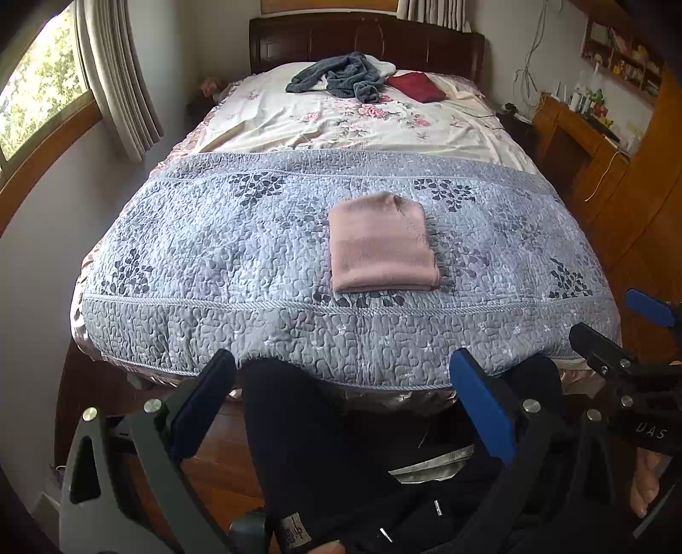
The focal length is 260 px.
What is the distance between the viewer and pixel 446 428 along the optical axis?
69.1 centimetres

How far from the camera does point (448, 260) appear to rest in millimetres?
586

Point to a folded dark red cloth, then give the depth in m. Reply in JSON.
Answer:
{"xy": [416, 88], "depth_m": 1.229}

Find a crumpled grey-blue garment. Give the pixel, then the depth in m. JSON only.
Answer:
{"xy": [341, 79], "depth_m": 1.164}

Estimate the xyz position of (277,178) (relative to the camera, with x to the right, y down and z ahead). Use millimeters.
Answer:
(-203, -322, 765)

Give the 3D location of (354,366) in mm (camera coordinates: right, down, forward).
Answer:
(23, 157, 462)

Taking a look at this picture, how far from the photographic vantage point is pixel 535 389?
0.350m

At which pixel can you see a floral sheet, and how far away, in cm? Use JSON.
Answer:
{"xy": [341, 128], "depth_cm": 99.3}

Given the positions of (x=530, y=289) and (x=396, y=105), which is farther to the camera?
(x=396, y=105)

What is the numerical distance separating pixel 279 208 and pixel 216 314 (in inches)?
13.36

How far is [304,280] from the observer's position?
537 millimetres

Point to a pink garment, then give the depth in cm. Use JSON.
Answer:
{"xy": [382, 245], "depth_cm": 55.3}

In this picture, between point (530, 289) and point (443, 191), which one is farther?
point (443, 191)

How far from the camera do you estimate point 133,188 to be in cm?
116.0

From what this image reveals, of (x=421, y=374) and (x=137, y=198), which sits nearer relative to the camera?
(x=421, y=374)

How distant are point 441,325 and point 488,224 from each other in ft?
1.173

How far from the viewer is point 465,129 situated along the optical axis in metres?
1.009

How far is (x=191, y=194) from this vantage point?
708 mm

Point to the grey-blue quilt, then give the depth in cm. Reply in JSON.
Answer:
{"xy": [213, 256], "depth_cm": 56.6}

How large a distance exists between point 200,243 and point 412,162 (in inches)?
29.08

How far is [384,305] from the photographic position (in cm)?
52.4

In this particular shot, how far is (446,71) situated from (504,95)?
662 millimetres
